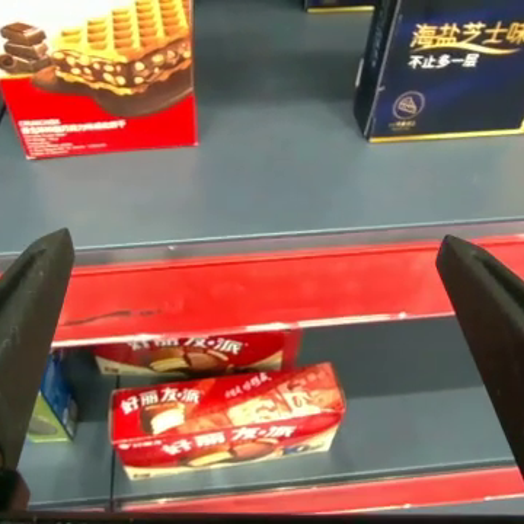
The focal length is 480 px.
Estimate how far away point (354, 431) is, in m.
0.584
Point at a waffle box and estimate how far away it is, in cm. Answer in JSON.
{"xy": [481, 67], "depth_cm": 24.9}
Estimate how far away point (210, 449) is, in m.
0.509
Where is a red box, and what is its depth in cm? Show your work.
Location: (251, 417)
Endpoints: (111, 436), (344, 406)
Apparent size = sqrt((344 - 111)^2 + (436 - 406)^2) = 235 px
True size ≈ 23.9 cm
Depth = focal length * true size / apparent size = 480 * 23.9 / 235 = 48.8 cm
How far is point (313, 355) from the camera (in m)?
0.636
